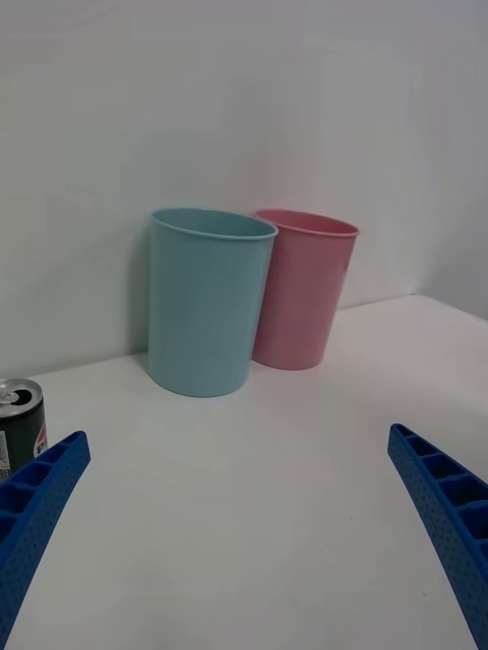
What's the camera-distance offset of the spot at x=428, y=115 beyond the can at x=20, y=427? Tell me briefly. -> Around 469 millimetres deeper.
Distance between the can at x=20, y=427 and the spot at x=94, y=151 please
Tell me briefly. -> Roughly 325 millimetres in a straight line.
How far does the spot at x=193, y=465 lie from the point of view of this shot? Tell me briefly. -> I'd say 424 millimetres.
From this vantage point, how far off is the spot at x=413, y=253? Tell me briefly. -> Depth: 970 millimetres.
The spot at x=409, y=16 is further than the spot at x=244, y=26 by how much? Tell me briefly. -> 149 millimetres.
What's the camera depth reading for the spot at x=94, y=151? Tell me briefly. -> The spot at x=94, y=151 sits about 470 millimetres away.
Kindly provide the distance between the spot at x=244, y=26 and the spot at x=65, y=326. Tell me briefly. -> Roughly 458 millimetres.
